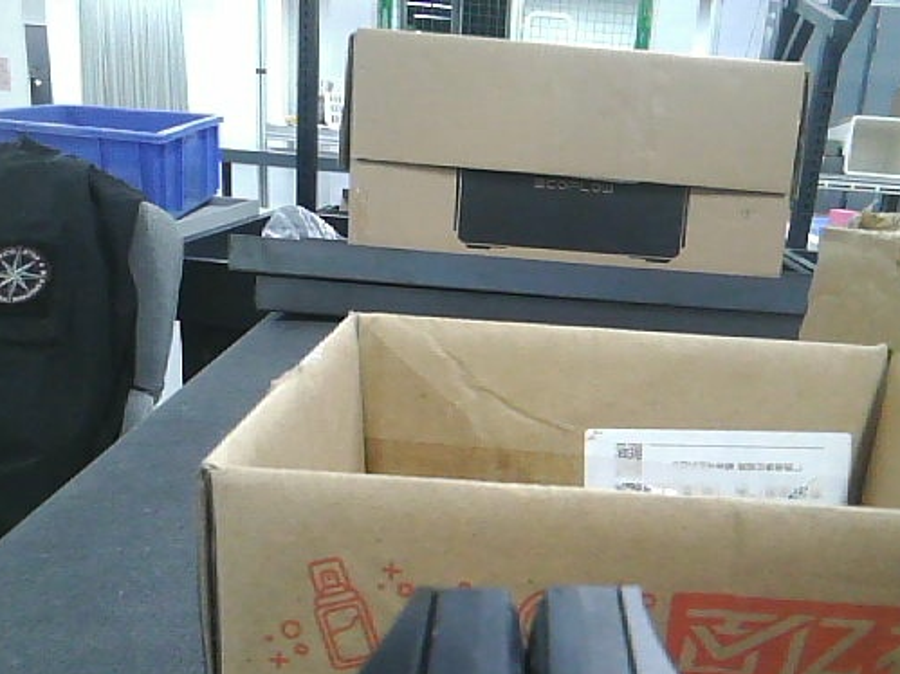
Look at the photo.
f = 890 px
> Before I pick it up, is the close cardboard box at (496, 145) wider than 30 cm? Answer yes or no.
no
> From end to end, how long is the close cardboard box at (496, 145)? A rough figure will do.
47 cm
